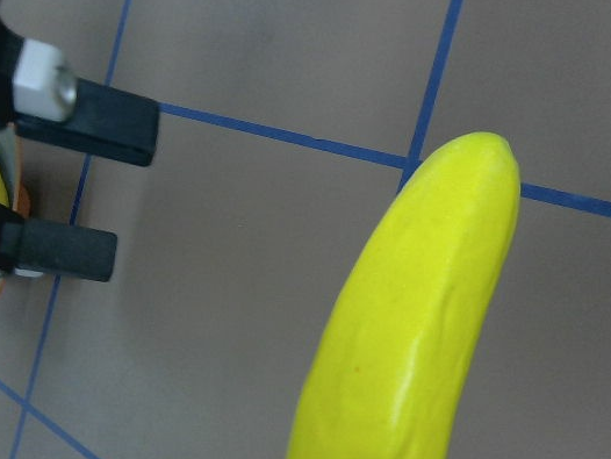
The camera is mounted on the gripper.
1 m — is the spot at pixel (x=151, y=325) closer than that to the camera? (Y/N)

Y

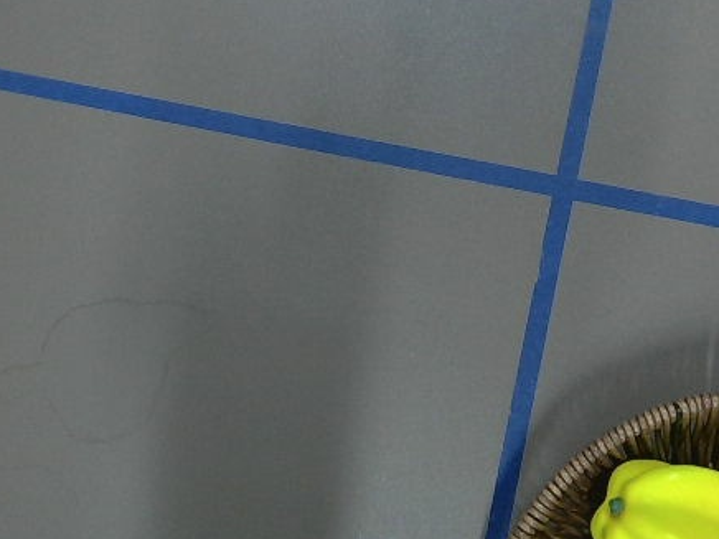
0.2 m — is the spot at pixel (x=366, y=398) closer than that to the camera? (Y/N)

N

